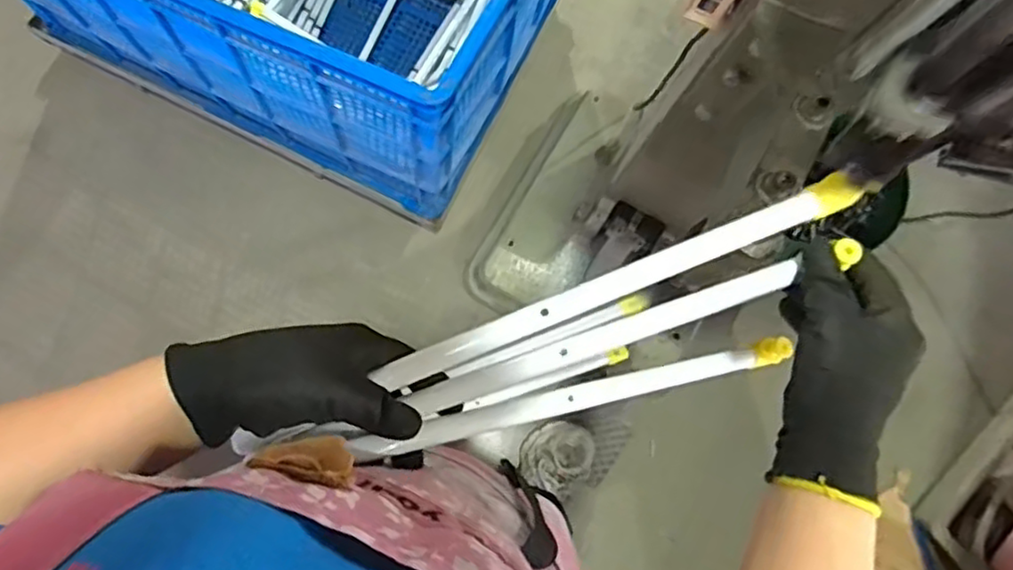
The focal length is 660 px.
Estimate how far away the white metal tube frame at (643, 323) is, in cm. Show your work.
Edge pixels: (348, 443), (871, 186)
True size ~ 38.4 cm
Size in the image = sqrt((871 - 348)**2 + (443 - 186)**2) = 583 px
Depth = focal length * true size / size in the image = 660 * 38.4 / 583 = 43.5 cm
